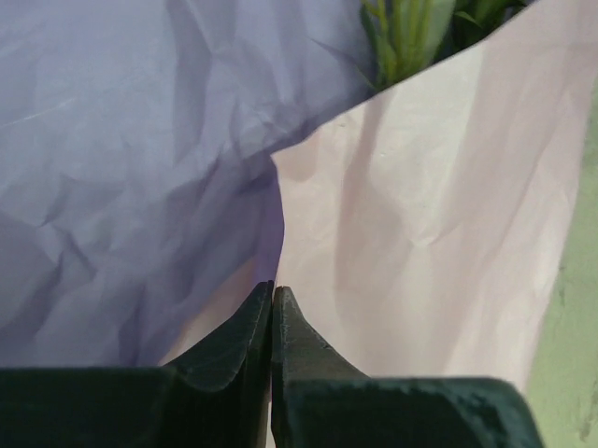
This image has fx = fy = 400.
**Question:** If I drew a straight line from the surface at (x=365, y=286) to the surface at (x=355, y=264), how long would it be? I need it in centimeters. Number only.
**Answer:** 1.3

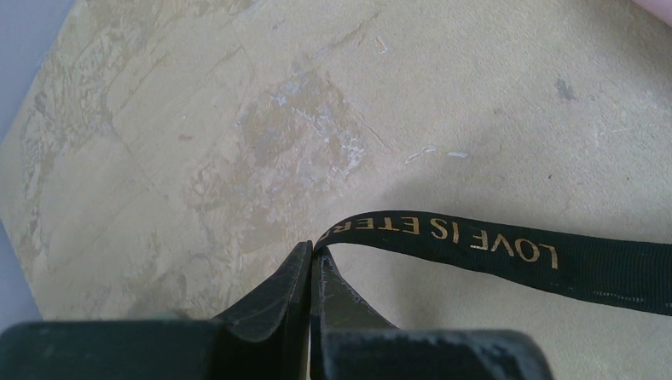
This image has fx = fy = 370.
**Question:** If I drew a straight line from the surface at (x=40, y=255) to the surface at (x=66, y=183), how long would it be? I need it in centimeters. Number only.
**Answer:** 9.3

